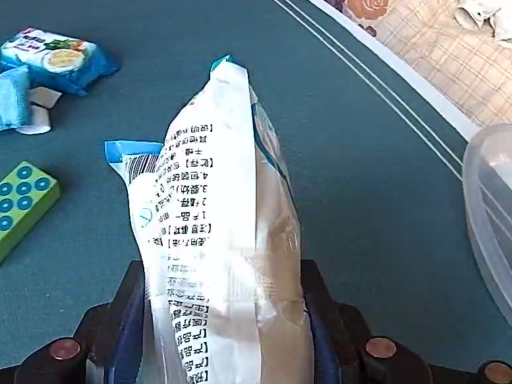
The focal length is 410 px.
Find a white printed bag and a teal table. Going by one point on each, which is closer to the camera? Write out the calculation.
White printed bag: at (224, 261), depth ≈ 9.3 cm
Teal table: at (323, 98), depth ≈ 31.7 cm
Compare the depths: 9.3 < 31.7
Closer: white printed bag
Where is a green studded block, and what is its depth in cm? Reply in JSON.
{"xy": [6, 212], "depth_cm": 19.3}
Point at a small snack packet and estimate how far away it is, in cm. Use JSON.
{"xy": [55, 59], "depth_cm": 27.5}
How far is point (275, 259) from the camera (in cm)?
9.5
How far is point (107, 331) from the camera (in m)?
0.084
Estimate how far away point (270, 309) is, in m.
0.087
